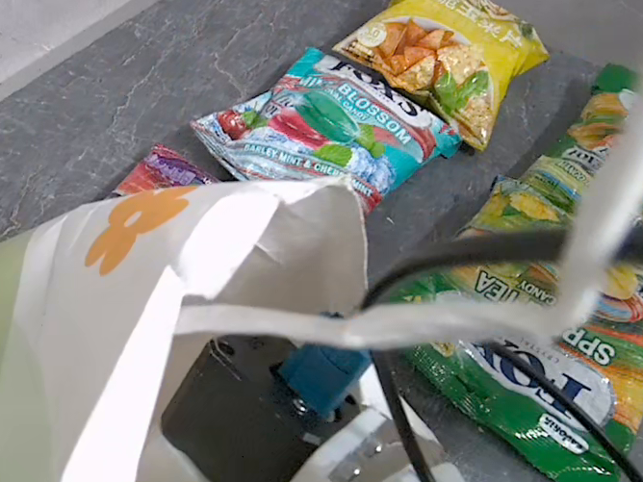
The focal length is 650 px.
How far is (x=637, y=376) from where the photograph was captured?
394mm

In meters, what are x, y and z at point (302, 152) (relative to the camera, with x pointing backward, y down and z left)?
(-0.463, -0.055, 0.018)

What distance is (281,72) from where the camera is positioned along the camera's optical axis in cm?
56.9

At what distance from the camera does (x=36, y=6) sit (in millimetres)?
523

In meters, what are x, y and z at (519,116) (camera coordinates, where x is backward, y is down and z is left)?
(-0.581, -0.086, -0.137)

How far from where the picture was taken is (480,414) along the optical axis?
379 mm

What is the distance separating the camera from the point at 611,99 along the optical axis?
0.564 meters

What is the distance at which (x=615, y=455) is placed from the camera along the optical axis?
0.365 metres

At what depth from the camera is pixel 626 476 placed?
1.275 feet

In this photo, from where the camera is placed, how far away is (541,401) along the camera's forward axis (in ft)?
1.254

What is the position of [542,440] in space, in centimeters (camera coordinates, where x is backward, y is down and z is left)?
(-37.2, 9.5, -10.2)

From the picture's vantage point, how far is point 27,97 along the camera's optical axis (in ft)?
1.619

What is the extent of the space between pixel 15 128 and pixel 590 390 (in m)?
0.402
